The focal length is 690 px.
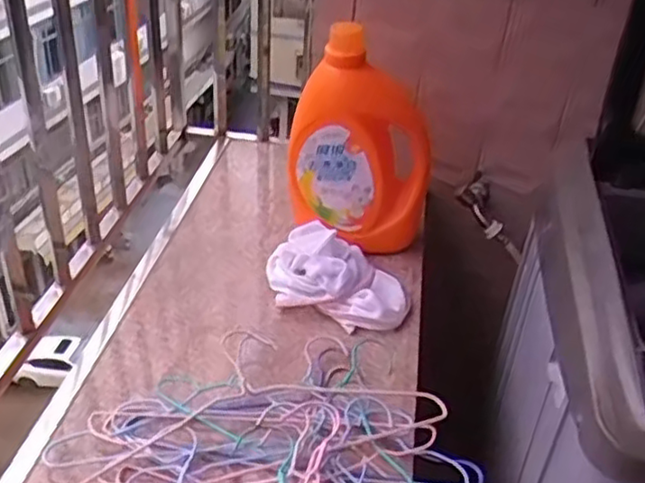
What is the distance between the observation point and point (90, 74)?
3.457 feet

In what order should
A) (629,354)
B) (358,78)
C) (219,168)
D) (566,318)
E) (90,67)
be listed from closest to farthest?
1. (629,354)
2. (566,318)
3. (358,78)
4. (90,67)
5. (219,168)

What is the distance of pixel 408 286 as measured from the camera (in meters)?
1.03

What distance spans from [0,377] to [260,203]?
0.56 m

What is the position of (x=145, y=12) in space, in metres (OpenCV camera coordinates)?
(-0.297, -0.385, 1.157)

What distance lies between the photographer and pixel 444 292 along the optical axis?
1184mm

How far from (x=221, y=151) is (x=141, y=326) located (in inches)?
16.56

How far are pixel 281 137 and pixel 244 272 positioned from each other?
16.76 inches

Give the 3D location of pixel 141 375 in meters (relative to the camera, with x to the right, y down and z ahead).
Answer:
(-0.304, 0.224, 1.156)

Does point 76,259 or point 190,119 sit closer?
point 76,259

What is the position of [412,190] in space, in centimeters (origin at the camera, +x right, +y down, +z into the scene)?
(14.1, -8.0, 108.2)

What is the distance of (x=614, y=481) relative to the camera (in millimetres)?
635

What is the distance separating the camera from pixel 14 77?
88.8 centimetres

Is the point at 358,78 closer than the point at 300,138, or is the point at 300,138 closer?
the point at 358,78

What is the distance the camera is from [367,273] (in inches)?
40.46

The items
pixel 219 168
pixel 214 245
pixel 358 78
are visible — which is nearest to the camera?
pixel 358 78

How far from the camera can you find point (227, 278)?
1.11m

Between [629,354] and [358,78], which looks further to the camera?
[358,78]

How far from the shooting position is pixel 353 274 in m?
1.00

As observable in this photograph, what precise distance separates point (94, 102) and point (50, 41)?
0.571 ft

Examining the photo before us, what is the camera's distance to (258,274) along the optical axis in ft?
3.53

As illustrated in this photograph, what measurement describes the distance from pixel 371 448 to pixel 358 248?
1.156 feet

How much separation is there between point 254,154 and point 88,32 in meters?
0.47
